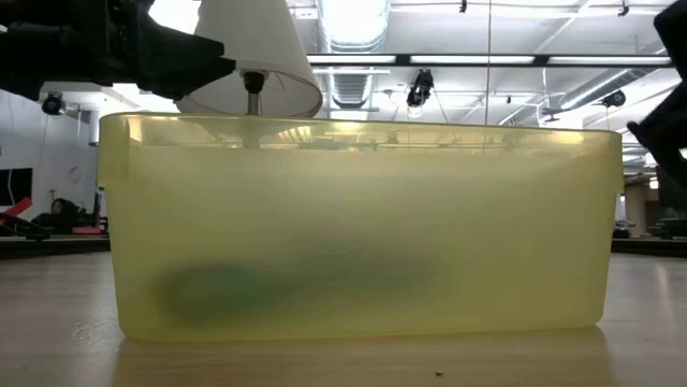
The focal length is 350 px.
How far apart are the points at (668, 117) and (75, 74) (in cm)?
47.3
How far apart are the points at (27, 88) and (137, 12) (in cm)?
15.9
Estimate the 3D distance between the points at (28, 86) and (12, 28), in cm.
5.4
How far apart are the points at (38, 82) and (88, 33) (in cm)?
15.3
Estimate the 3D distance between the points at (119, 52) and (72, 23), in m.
0.05
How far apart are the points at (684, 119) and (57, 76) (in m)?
0.51
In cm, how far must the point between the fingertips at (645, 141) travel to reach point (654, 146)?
0.6
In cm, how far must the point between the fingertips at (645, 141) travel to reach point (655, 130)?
0.9
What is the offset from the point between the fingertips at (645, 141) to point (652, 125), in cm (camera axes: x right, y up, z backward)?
0.2, 0.9, 0.2
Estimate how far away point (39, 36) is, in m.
0.34
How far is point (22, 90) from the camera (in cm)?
35.1
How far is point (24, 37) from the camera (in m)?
0.33
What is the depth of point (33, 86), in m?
0.37
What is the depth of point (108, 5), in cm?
28.0
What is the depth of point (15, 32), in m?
0.34
